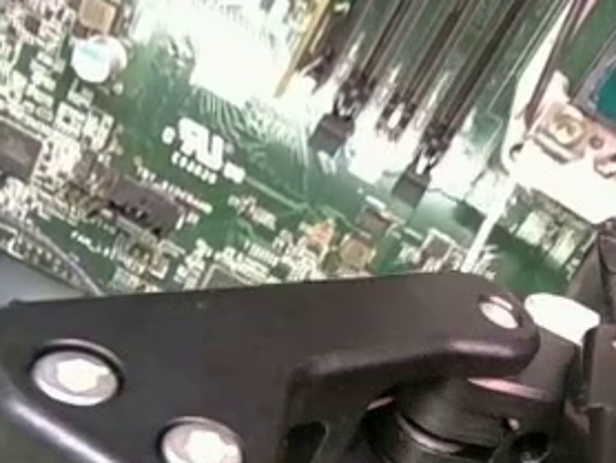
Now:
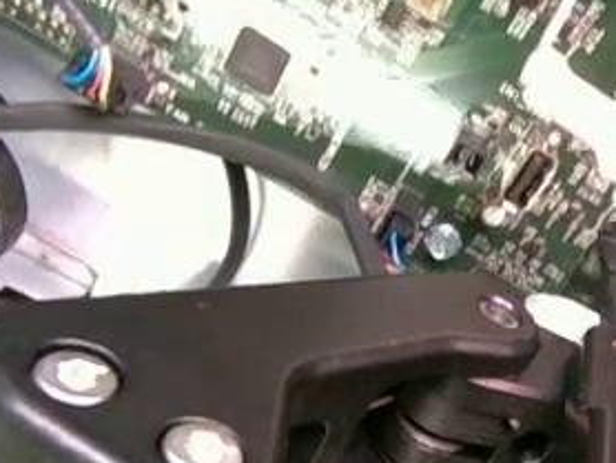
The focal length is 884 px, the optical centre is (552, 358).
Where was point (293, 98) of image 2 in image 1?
hidden
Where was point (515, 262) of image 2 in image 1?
hidden
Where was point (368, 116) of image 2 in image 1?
hidden
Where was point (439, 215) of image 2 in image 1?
hidden
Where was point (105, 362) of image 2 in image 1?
on the gripper
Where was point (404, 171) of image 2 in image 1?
hidden
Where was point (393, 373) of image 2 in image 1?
on the gripper
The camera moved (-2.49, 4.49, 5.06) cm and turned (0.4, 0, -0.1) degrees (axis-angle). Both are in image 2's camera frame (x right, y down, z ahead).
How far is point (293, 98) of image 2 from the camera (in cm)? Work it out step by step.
In image 1: hidden, so can't triangulate
Depth: about 18.2 cm
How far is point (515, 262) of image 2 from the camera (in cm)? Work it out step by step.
In image 1: hidden, so can't triangulate
Depth: about 20.1 cm
